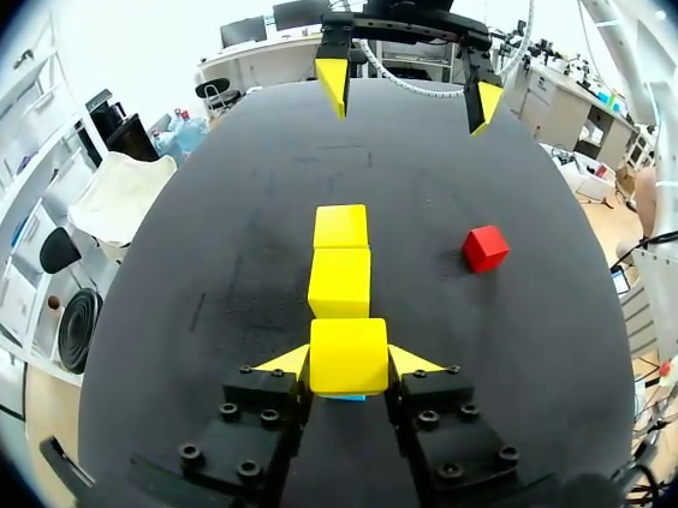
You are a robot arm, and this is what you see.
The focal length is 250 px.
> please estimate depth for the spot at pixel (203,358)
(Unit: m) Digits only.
0.193
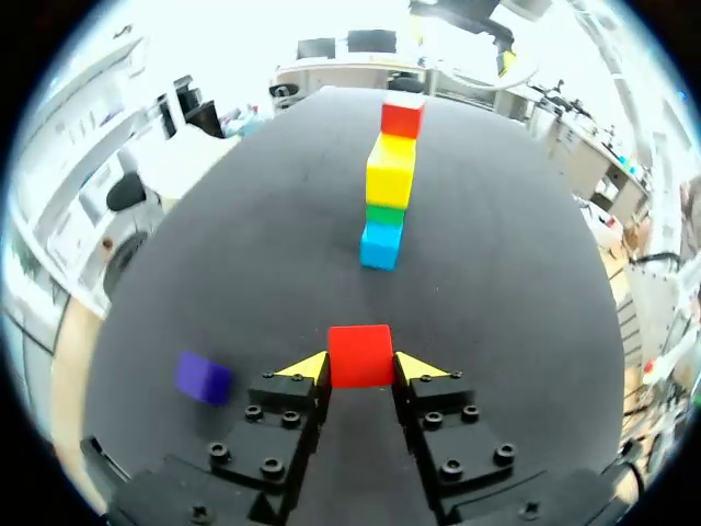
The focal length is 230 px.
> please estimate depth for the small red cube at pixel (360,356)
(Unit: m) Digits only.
0.104
